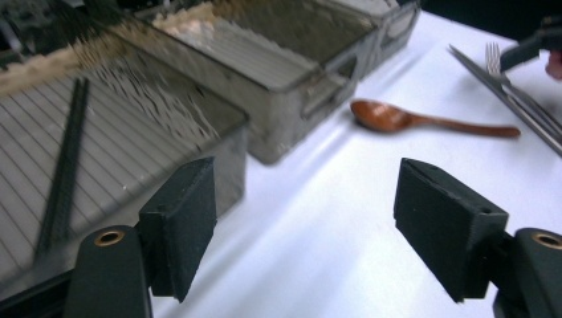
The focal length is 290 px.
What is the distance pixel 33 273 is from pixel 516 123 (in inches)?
16.30

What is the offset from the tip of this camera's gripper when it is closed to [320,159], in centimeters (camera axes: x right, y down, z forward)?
(2.5, -0.6, 14.0)

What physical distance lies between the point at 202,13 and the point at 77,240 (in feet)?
1.23

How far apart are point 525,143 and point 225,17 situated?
1.286 feet

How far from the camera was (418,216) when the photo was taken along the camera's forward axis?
0.09 m

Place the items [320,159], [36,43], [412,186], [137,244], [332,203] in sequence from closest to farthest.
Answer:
[137,244] → [412,186] → [332,203] → [320,159] → [36,43]

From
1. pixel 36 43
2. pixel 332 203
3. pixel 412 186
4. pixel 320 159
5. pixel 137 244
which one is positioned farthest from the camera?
pixel 36 43

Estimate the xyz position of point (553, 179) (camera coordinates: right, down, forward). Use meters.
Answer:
(0.249, 0.019, 0.259)

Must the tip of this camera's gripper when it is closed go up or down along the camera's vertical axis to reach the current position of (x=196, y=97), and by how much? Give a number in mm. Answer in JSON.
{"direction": "up", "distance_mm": 48}

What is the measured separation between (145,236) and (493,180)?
0.942 feet

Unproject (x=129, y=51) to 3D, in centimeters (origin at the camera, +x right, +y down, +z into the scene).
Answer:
(-11.6, -8.3, 22.0)

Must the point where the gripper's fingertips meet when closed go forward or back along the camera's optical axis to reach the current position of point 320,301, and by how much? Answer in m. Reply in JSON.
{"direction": "forward", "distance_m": 0.061}

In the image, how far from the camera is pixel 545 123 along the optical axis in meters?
0.30

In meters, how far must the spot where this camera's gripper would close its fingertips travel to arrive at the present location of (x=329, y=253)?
0.10

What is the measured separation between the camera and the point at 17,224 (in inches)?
7.55

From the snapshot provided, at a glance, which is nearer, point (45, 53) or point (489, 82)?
point (45, 53)

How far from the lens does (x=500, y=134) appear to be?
0.948 feet

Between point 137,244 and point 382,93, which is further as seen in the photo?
point 382,93

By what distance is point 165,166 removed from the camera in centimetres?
23.0

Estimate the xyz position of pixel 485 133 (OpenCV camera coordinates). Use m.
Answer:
(0.209, -0.026, 0.289)

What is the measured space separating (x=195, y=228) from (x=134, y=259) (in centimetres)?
2.3

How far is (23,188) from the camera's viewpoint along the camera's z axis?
210 millimetres

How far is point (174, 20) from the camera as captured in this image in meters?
0.38

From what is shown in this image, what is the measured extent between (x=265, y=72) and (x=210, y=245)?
8.61 inches

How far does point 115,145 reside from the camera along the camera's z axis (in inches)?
9.52

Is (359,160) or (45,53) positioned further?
(45,53)

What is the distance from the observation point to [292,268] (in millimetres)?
186
